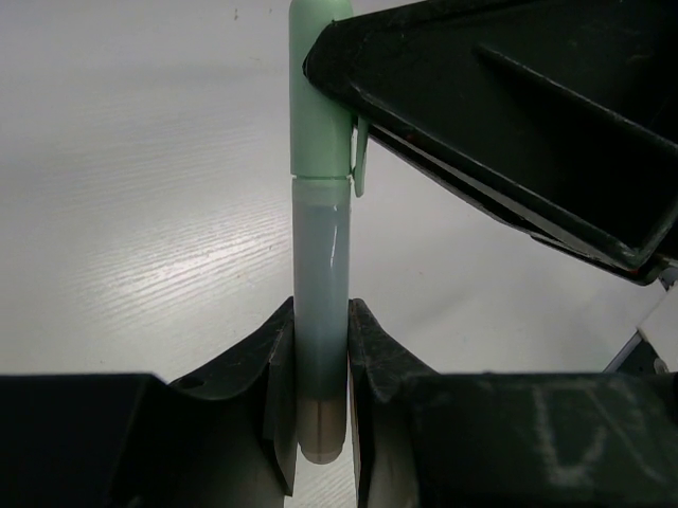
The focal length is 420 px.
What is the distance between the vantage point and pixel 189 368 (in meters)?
0.27

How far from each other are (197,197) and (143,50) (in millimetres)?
140

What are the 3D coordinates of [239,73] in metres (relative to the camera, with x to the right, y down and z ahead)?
(-0.094, -0.172, 0.380)

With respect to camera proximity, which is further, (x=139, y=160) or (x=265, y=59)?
(x=265, y=59)

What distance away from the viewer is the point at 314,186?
99mm

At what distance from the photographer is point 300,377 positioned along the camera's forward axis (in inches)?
3.50

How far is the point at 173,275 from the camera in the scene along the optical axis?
289 mm

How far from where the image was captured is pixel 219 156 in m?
0.34

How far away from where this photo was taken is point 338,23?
0.08m

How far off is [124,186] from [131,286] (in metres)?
0.07

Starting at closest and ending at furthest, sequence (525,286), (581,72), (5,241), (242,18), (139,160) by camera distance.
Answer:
(581,72) < (5,241) < (139,160) < (242,18) < (525,286)

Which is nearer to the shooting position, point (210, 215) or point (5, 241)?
point (5, 241)

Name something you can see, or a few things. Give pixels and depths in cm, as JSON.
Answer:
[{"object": "white table", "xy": [127, 212], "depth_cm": 29.0}, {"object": "green-capped marker", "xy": [320, 254], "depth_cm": 10.3}]

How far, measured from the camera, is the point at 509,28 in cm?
8.2

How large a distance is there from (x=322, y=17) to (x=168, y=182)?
0.26m

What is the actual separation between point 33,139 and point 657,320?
27.92 inches

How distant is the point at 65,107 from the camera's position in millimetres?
296

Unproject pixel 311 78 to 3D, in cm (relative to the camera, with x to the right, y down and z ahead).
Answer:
(-0.6, -3.9, 8.9)
